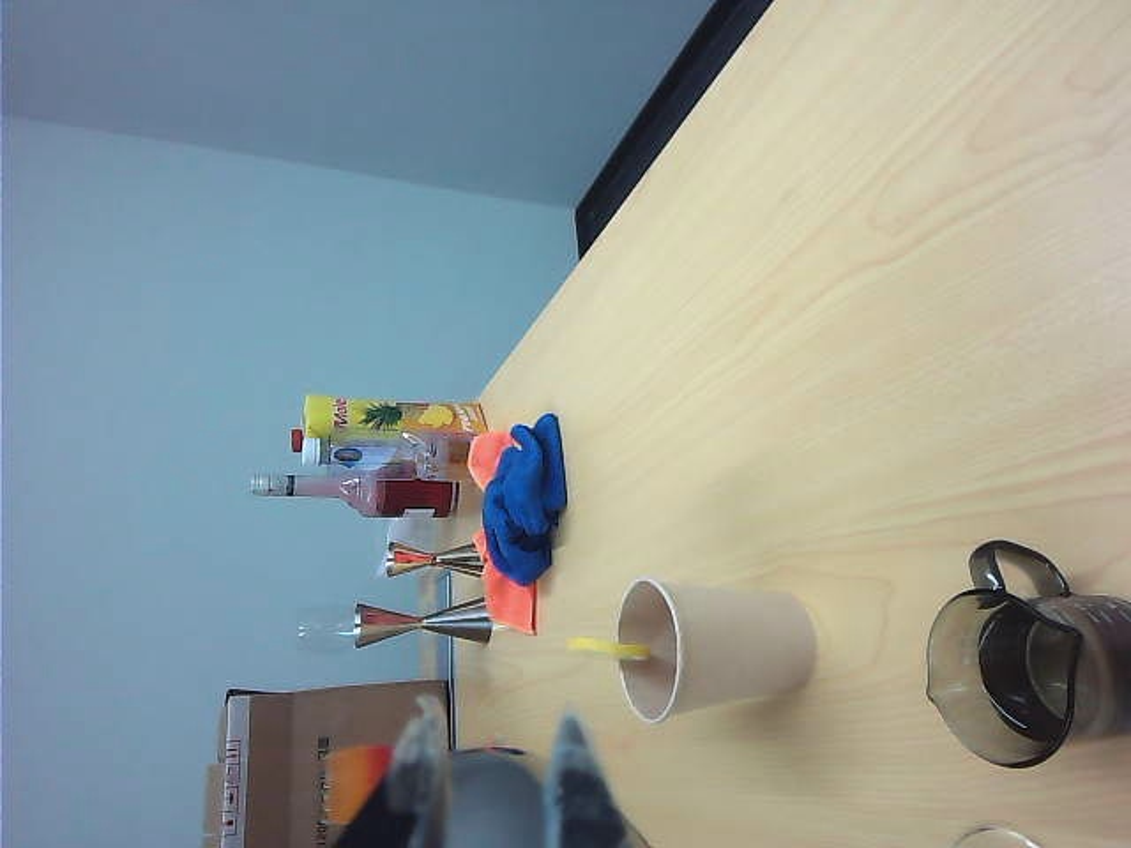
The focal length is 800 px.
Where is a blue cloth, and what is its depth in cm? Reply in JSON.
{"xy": [523, 499], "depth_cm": 78.8}
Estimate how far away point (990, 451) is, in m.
0.355
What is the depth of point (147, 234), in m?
2.116
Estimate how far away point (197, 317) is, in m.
2.091
